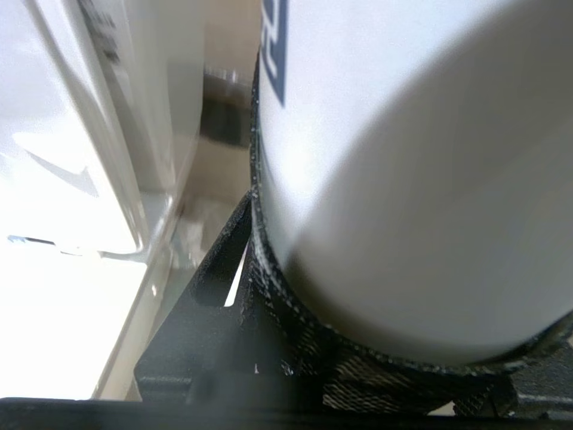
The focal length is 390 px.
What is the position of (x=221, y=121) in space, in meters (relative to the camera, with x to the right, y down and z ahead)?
(-0.115, -0.166, 0.686)

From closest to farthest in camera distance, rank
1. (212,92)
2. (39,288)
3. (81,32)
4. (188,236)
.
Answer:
(81,32)
(39,288)
(212,92)
(188,236)

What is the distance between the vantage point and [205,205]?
3.105ft

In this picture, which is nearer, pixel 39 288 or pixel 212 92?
pixel 39 288

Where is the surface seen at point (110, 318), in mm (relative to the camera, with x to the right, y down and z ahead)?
(-188, 110, 419)

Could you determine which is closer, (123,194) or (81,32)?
(81,32)

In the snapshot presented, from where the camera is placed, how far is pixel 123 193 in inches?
13.28

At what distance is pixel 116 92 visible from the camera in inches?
11.15

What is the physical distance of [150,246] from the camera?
452mm

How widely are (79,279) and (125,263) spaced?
0.05 m

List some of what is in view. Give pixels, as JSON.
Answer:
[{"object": "white bottle", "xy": [437, 178]}]

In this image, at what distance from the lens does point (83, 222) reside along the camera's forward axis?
0.37 m

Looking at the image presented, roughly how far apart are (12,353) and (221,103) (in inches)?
17.54

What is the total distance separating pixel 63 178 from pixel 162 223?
15.1 cm

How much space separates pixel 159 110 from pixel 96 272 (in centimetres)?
20.8

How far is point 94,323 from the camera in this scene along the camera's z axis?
16.29 inches

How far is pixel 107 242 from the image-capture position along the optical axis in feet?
1.32

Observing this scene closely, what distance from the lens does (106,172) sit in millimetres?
306
